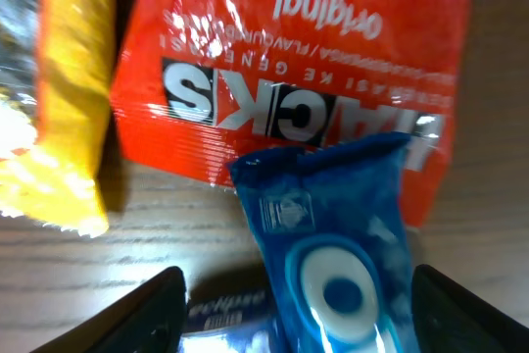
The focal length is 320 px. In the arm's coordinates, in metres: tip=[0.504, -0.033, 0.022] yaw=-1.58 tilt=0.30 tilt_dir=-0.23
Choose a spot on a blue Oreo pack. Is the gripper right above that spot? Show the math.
Blue Oreo pack: at (319, 197)
Going straight down, the gripper lands at: (293, 291)
Offset right in the image ≈ 0.008 m
Offset up in the image ≈ 0.028 m
Image right, in the arm's axes = (cos(yaw), sin(yaw)) = (cos(-1.58), sin(-1.58)) = (-0.009, -1.000)
Image up, in the arm's axes = (-sin(yaw), cos(yaw)) = (1.000, -0.009)
Move = offset right × image right + offset up × image up = 0.008 × (-0.009, -1.000) + 0.028 × (1.000, -0.009) = (0.028, -0.008) m
Goal = tip + move = (0.504, -0.033) + (0.028, -0.008) = (0.532, -0.041) m
Length of the move = √(0.028² + (-0.008)²) = 0.029 m
Lined up (within 0.02 m)? 0.029 ≥ 0.02, so no
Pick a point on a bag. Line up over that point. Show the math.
Bag: at (250, 75)
Going straight down, the gripper lands at: (293, 291)
Offset right in the image ≈ -0.012 m
Offset up in the image ≈ 0.064 m
Image right, in the arm's axes = (cos(yaw), sin(yaw)) = (cos(-1.58), sin(-1.58)) = (-0.009, -1.000)
Image up, in the arm's axes = (-sin(yaw), cos(yaw)) = (1.000, -0.009)
Move = offset right × image right + offset up × image up = -0.012 × (-0.009, -1.000) + 0.064 × (1.000, -0.009) = (0.064, 0.011) m
Goal = tip + move = (0.504, -0.033) + (0.064, 0.011) = (0.568, -0.022) m
Length of the move = √(0.064² + 0.011²) = 0.065 m
Already lined up (within 0.02 m)? 0.065 ≥ 0.02, so no
